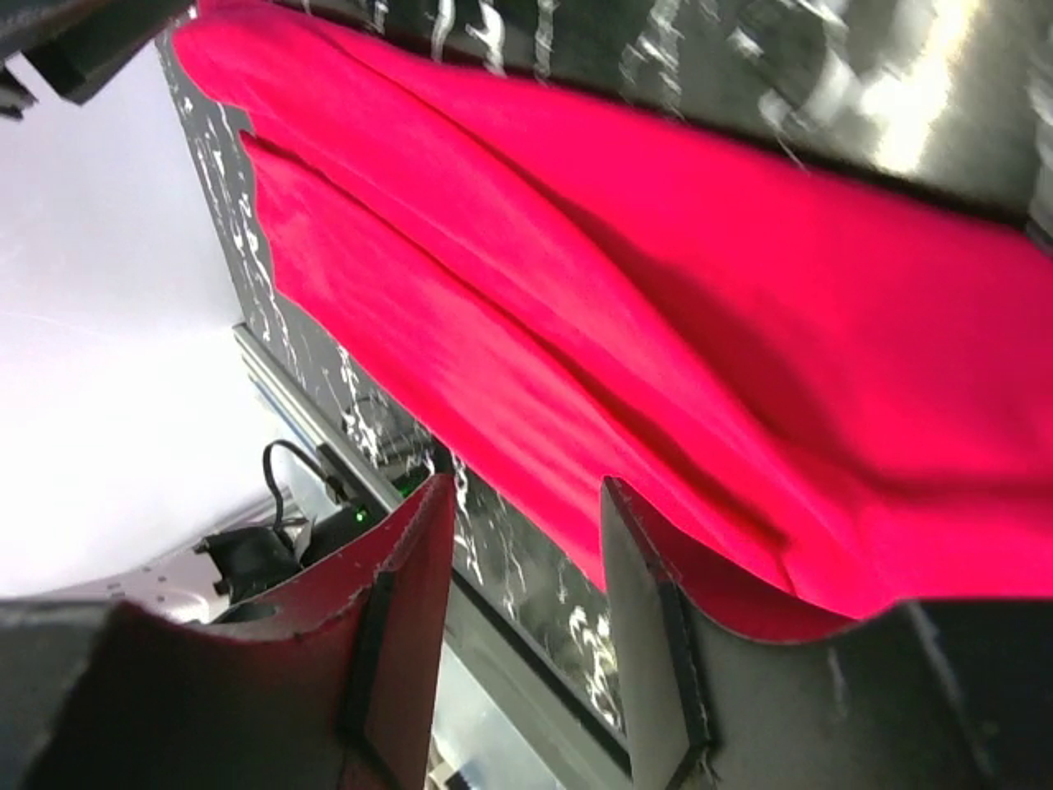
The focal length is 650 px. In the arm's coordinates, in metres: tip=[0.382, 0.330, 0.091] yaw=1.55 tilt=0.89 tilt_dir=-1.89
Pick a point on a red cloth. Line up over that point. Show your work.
Red cloth: at (598, 288)
Where the gripper would land: (693, 386)
Offset right in the image ≈ -0.039 m
Offset up in the image ≈ 0.015 m
Image right, in the arm's axes = (cos(yaw), sin(yaw)) = (cos(1.55), sin(1.55)) = (0.021, 1.000)
Image up, in the arm's axes = (-sin(yaw), cos(yaw)) = (-1.000, 0.021)
Move = offset right * image right + offset up * image up = -0.039 * (0.021, 1.000) + 0.015 * (-1.000, 0.021) = (-0.016, -0.039) m
Goal = tip + move = (0.382, 0.330) + (-0.016, -0.039) = (0.366, 0.291) m
Length of the move = sqrt((-0.016)^2 + (-0.039)^2) = 0.042 m
Lined up to begin with (within 0.02 m)? 0.042 >= 0.02, so no
